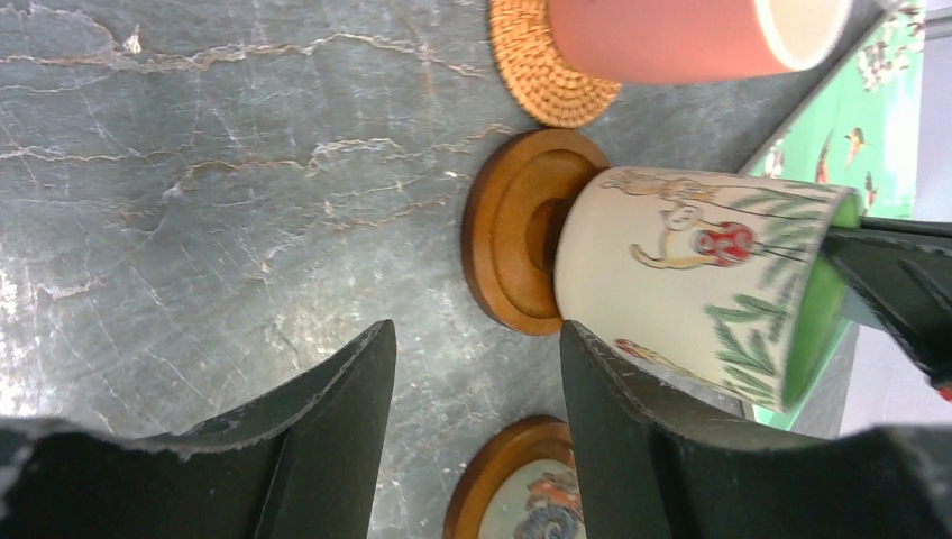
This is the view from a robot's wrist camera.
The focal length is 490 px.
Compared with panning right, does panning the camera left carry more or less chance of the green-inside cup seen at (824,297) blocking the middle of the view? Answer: Less
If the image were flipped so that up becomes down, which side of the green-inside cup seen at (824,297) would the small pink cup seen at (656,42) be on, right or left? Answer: Left
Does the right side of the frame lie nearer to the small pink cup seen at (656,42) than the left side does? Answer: Yes
